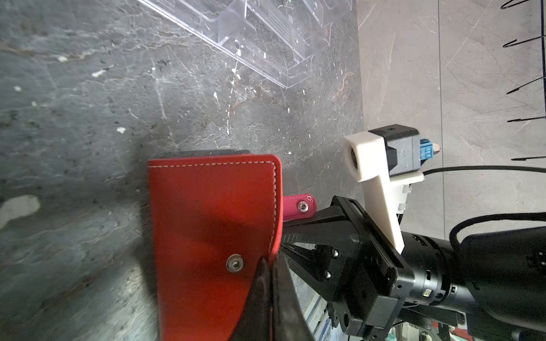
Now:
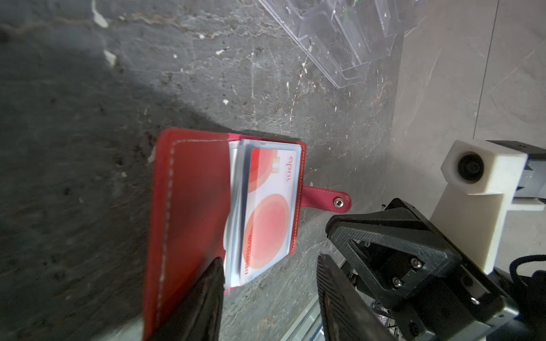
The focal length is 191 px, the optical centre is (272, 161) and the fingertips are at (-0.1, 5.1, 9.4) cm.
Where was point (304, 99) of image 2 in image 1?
[243, 108]
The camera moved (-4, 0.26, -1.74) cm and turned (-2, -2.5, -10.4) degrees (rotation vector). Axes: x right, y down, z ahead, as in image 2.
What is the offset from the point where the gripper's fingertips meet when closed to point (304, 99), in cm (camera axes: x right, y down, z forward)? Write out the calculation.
In image 1: (243, 108)
Lens distortion: small
Without the rotation = (243, 108) rotated by (2, 2.5, 10.4) degrees = (262, 97)
Parallax in x = 262 - 304 = -42 px
Pixels from centre = 262 - 272 = -10 px
Depth = (focal length * move right - pixels from centre * move ahead) / parallax = (191 * (-4) - (-10) * (-1.74)) / (-42) = (-764 - 17.4) / (-42) = -781.4 / (-42) = 18.6 cm
Right of the camera: about 3.1 cm
Down from the camera: about -5.6 cm
From the fingertips = (right, down, depth) - fingertips = (3.1, -5.6, 18.6) - (-0.1, 5.1, 9.4) = (3.2, -10.7, 9.2) cm
Would the fingertips close on that exact spot? no
